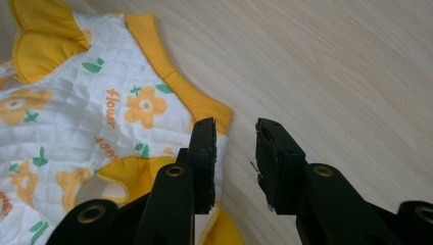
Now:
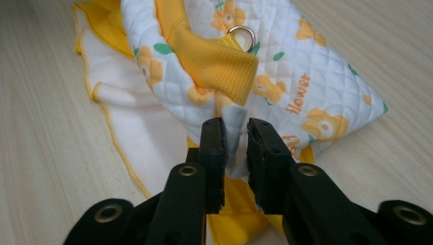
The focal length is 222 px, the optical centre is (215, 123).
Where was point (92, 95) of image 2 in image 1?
out of view
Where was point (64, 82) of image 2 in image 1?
out of view
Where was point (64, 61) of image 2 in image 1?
out of view
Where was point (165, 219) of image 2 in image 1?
on the gripper
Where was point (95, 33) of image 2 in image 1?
out of view
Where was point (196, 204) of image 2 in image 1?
on the gripper
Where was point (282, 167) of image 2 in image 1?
on the gripper
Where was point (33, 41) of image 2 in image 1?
out of view
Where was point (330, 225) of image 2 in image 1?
on the gripper
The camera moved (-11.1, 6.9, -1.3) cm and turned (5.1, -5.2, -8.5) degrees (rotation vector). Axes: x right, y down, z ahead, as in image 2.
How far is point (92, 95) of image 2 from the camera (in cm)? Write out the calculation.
Same point in image 1: out of view, so can't triangulate
Estimated depth ~ 17.4 cm
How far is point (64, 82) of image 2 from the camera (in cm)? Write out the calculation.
Same point in image 1: out of view, so can't triangulate
Estimated depth ~ 18.2 cm
